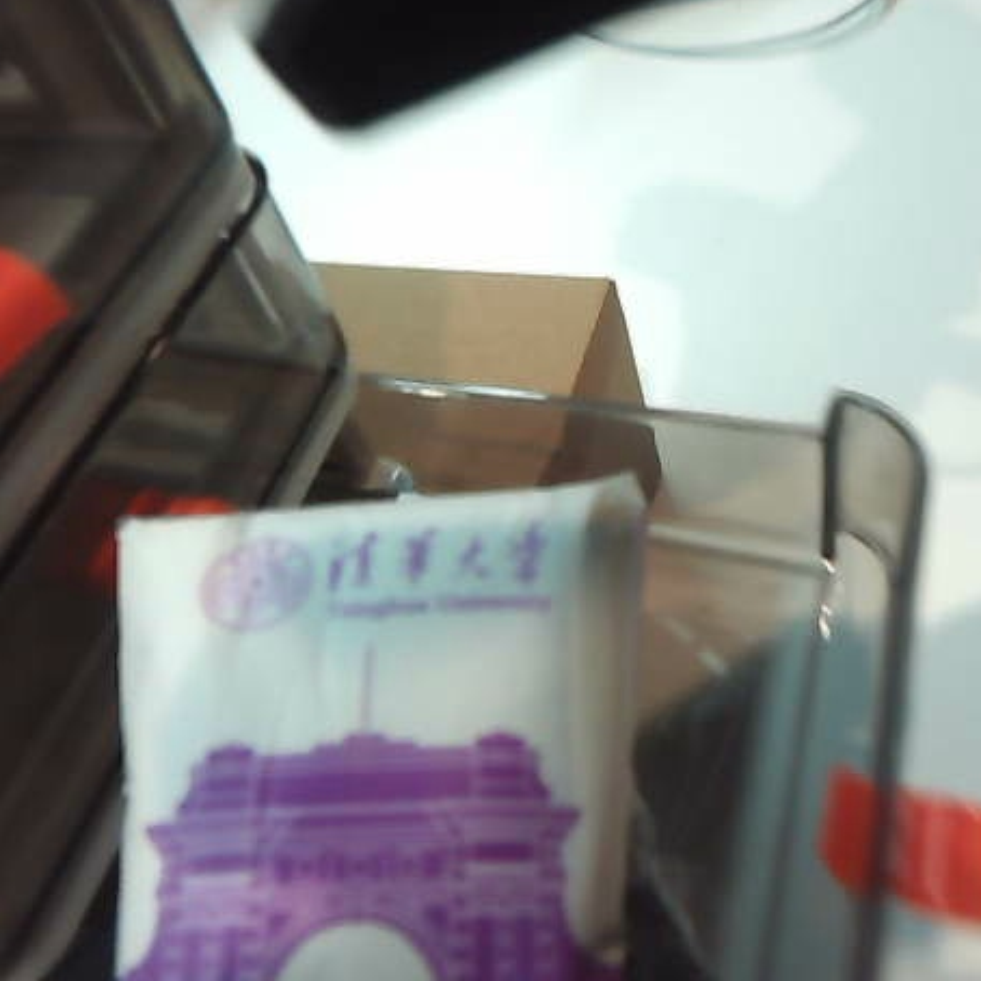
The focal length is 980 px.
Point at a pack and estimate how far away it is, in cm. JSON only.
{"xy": [374, 774], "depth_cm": 8.3}
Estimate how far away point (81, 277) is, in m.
0.132
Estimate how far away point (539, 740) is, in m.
0.083
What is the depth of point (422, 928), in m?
0.079
